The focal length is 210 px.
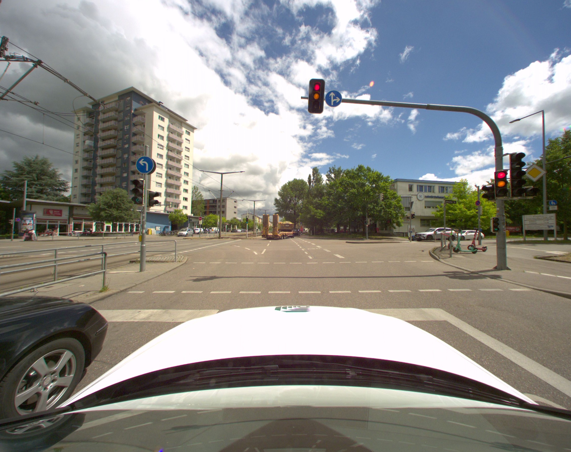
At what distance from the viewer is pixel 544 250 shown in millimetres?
12051

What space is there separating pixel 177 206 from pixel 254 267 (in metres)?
69.4

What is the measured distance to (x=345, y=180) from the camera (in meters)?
35.2

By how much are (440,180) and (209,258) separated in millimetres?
45400

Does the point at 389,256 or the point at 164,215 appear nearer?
the point at 389,256

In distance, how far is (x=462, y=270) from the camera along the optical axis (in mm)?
7056

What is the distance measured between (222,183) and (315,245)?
19884 millimetres

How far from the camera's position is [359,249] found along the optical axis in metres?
14.1

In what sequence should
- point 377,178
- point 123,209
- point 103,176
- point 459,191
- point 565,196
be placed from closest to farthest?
point 565,196
point 377,178
point 459,191
point 123,209
point 103,176

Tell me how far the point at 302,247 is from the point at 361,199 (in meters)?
21.1

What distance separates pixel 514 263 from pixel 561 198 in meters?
15.7

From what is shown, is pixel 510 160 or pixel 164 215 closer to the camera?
pixel 510 160

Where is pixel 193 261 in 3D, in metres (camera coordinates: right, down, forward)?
(-4.26, 1.61, 9.42)

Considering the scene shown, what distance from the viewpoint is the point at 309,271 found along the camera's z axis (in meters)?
7.37

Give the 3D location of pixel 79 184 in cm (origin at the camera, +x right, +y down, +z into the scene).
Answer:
(-6635, -1253, 6752)

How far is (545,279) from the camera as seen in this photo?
221 inches

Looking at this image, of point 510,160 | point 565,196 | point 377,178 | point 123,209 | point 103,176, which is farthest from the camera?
point 103,176

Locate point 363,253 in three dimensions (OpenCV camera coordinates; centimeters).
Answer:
(422, 161, 1219)

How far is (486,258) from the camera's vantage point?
8.85 meters

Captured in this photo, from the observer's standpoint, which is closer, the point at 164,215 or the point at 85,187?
the point at 164,215

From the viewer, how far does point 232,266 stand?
27.2 feet

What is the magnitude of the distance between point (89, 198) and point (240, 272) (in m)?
85.9

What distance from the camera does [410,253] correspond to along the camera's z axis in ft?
37.5
